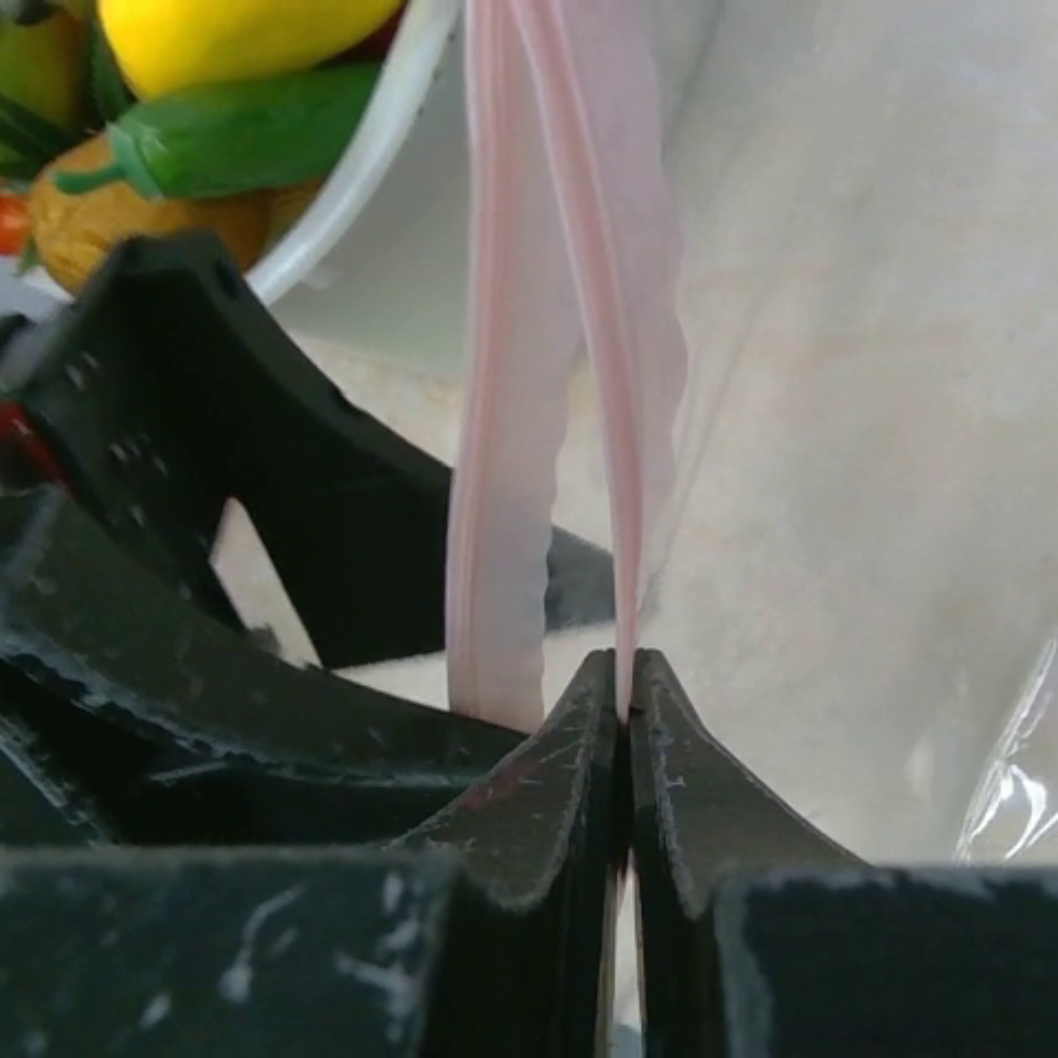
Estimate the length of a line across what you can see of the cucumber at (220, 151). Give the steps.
True size ≈ 2.8 cm
Opposite edges: (211, 87), (227, 194)
Size in pixels = √((227 - 211)² + (194 - 87)²) = 108 px
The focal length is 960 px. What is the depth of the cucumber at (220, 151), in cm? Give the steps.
Depth = focal length · true size / size in pixels = 960 · 2.8 / 108 = 24.9 cm
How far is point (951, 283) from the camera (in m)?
0.319
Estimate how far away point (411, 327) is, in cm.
34.0
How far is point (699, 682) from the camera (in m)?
0.344
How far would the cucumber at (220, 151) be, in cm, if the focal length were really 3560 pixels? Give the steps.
Depth = focal length · true size / size in pixels = 3560 · 2.8 / 108 = 92.3 cm
